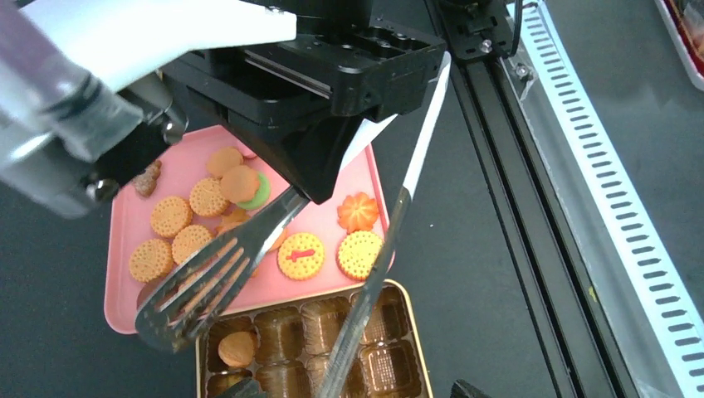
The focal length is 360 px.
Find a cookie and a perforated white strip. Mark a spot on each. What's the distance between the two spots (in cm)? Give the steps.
Cookie: at (301, 250), depth ≈ 36.1 cm
Perforated white strip: at (663, 296), depth ≈ 30.3 cm
Gap in the image plane ≈ 31.7 cm
Depth gap = 36.1 - 30.3 = 5.8 cm
Straight-line distance = √(gap in the image plane² + depth gap²) = √(31.7² + 5.8²) = 32.2 cm
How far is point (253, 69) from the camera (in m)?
0.120
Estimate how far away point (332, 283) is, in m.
0.349
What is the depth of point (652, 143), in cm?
35.0
